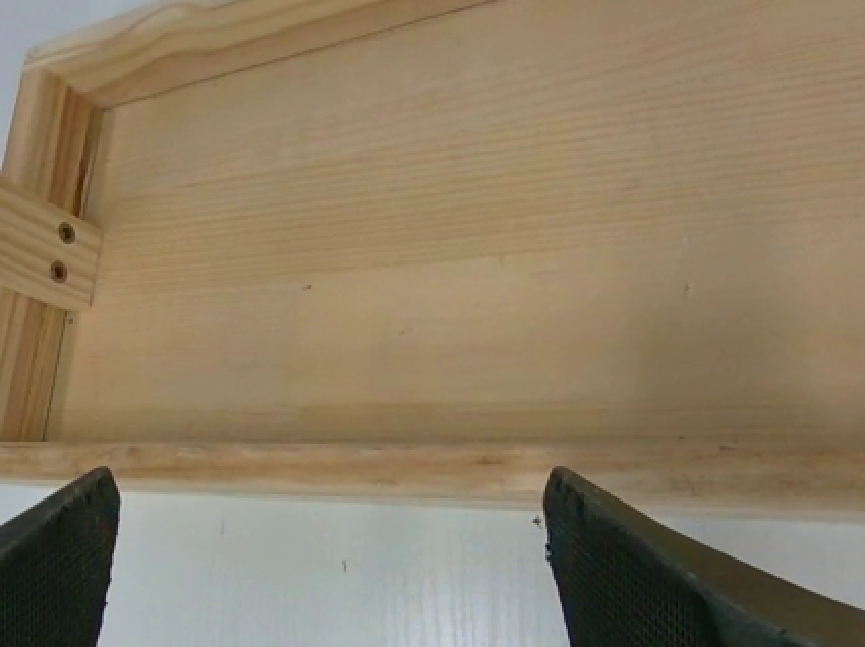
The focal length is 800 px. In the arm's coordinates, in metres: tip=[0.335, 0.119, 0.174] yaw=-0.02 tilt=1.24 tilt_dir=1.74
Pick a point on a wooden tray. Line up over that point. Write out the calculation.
Wooden tray: at (467, 206)
Where the gripper would land: (554, 558)
Error right in the picture ≈ -0.021 m
Error up in the picture ≈ 0.145 m
Picture right, in the arm's axes = (cos(yaw), sin(yaw)) = (cos(-0.02), sin(-0.02)) = (1.000, -0.020)
Picture up, in the arm's axes = (-sin(yaw), cos(yaw)) = (0.020, 1.000)
Move = error right × picture right + error up × picture up = -0.021 × (1.000, -0.020) + 0.145 × (0.020, 1.000) = (-0.018, 0.145) m
Goal = tip + move = (0.335, 0.119) + (-0.018, 0.145) = (0.317, 0.264) m
Distance to move = √((-0.018)² + 0.145²) = 0.146 m
Already lined up (within 0.02 m)? 0.146 ≥ 0.02, so no
